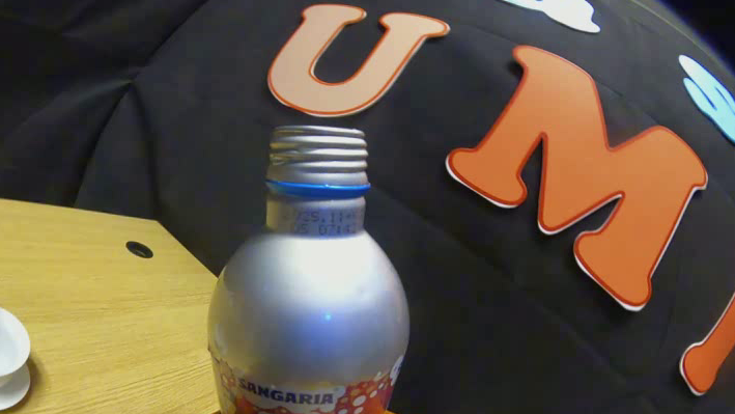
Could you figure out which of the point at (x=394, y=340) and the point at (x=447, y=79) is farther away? the point at (x=447, y=79)
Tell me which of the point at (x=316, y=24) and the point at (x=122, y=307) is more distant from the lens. the point at (x=316, y=24)
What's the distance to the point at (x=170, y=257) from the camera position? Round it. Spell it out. forty-seven centimetres
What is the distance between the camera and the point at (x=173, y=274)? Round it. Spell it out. forty-three centimetres
